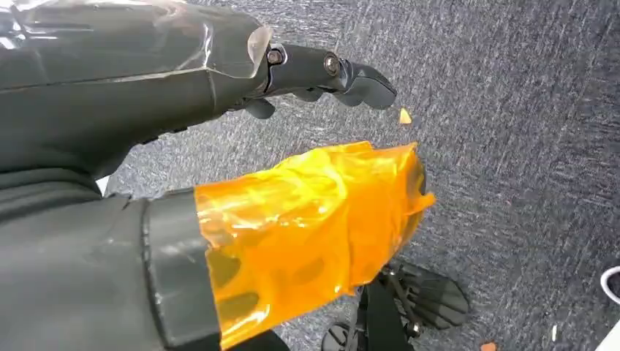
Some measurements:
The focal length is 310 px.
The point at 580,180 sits 49.3 cm from the camera.
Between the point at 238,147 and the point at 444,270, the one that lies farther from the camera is the point at 238,147.
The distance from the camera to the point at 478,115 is 57.6 cm.
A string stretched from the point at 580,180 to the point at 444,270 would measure 26.5 cm.
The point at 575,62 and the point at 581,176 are 18.9 cm apart.
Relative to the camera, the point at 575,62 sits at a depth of 50.9 cm.
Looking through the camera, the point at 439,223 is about 59.6 cm away.
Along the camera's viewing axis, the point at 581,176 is 49.3 cm out.
